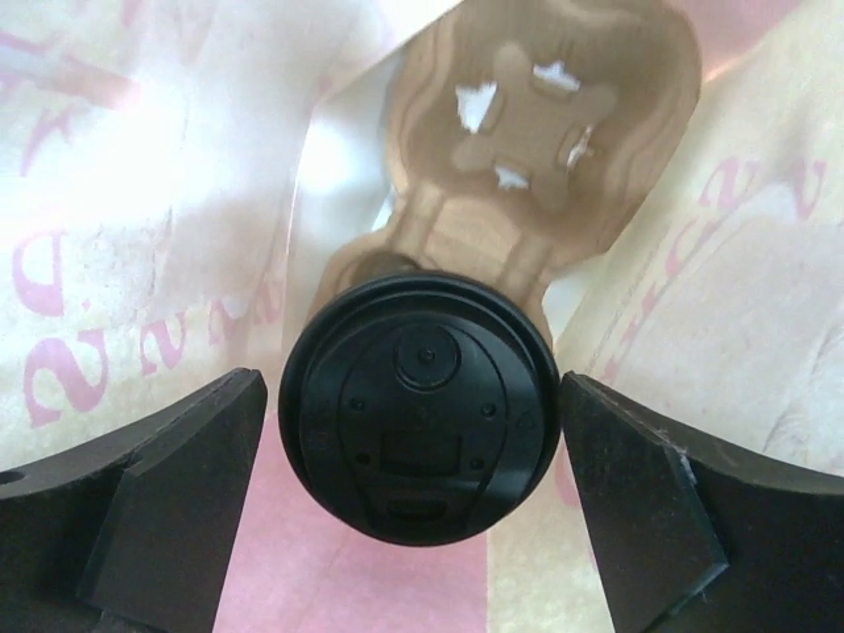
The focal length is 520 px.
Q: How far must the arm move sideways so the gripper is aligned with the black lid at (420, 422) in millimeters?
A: 2mm to the right
